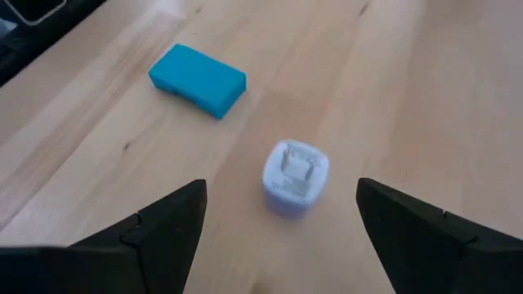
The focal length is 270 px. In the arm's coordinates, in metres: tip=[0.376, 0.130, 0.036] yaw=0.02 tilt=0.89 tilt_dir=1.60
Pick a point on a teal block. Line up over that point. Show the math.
Teal block: at (198, 79)
Going straight down, the gripper lands at: (283, 203)
Error right in the image ≈ -0.055 m
Error up in the image ≈ 0.092 m
Image right, in the arm's axes = (cos(yaw), sin(yaw)) = (cos(0.02), sin(0.02)) = (1.000, 0.020)
Image up, in the arm's axes = (-sin(yaw), cos(yaw)) = (-0.020, 1.000)
Move = error right · image right + error up · image up = -0.055 · (1.000, 0.020) + 0.092 · (-0.020, 1.000) = (-0.057, 0.091) m
Goal = tip + move = (0.376, 0.130) + (-0.057, 0.091) = (0.319, 0.221) m
Length of the move = √((-0.057)² + 0.091²) = 0.107 m
Lined up before moving (within 0.02 m)? 0.107 ≥ 0.02, so no
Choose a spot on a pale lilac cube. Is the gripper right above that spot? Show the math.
Pale lilac cube: at (297, 177)
Going straight down, the gripper lands at: (283, 203)
Error right in the image ≈ 0.006 m
Error up in the image ≈ 0.011 m
Image right, in the arm's axes = (cos(yaw), sin(yaw)) = (cos(0.02), sin(0.02)) = (1.000, 0.020)
Image up, in the arm's axes = (-sin(yaw), cos(yaw)) = (-0.020, 1.000)
Move = error right · image right + error up · image up = 0.006 · (1.000, 0.020) + 0.011 · (-0.020, 1.000) = (0.006, 0.011) m
Goal = tip + move = (0.376, 0.130) + (0.006, 0.011) = (0.382, 0.141) m
Length of the move = √(0.006² + 0.011²) = 0.013 m
Lined up (within 0.02 m)? 0.013 < 0.02, so yes
